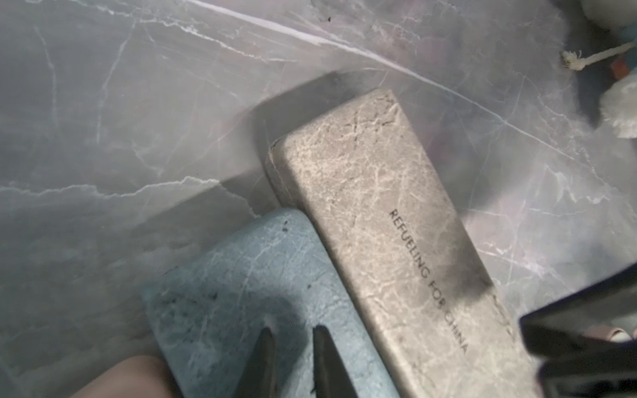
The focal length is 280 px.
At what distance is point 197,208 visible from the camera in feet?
0.416

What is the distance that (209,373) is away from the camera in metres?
0.090

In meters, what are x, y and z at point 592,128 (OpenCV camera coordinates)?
(0.233, -0.057, 0.247)

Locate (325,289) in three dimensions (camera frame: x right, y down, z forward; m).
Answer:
(0.002, 0.032, 0.107)

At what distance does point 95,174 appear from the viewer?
0.114 metres

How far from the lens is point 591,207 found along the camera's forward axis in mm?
231

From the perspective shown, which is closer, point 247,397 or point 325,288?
point 247,397

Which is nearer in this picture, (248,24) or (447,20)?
(248,24)

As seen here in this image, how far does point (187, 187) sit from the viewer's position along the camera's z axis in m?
0.126

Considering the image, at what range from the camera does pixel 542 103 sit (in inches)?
8.97

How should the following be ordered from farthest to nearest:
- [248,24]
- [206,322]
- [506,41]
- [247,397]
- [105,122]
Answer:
[506,41]
[248,24]
[105,122]
[206,322]
[247,397]

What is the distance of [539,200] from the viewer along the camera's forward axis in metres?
0.210

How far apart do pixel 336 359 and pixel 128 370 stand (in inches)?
2.63

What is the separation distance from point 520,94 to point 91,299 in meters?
0.295

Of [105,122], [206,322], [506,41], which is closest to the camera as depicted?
[206,322]

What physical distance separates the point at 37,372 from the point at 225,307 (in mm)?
78

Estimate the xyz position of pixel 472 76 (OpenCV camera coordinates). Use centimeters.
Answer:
(11.2, -8.4, 20.4)

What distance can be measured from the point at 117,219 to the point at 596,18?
401 millimetres

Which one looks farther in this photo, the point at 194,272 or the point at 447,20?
the point at 447,20

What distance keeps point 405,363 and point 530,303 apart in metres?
0.128

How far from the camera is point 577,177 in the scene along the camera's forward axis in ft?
0.755

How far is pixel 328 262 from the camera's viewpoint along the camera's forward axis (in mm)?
110

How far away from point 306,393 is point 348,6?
0.637 feet
